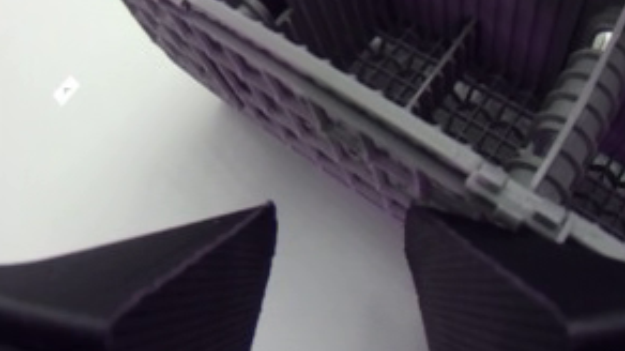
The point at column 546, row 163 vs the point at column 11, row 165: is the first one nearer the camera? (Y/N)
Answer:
Y.
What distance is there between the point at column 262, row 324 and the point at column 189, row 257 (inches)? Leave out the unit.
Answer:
5.7
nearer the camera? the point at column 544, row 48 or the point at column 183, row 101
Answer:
point at column 544, row 48
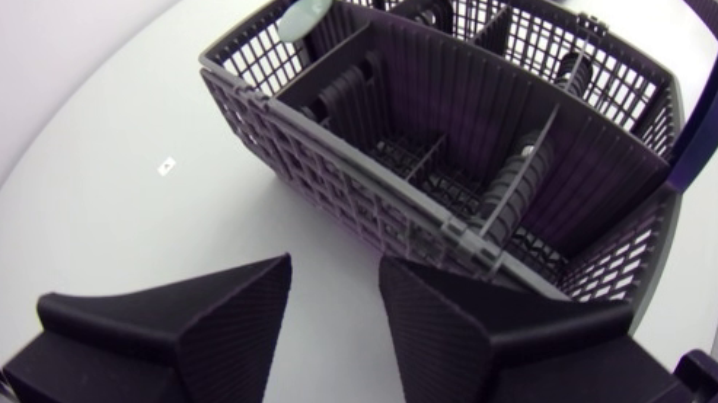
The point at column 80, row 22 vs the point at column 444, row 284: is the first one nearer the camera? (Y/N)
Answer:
N.
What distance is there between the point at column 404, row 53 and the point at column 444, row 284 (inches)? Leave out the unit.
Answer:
5.0
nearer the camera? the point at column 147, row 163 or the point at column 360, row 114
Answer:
point at column 360, row 114
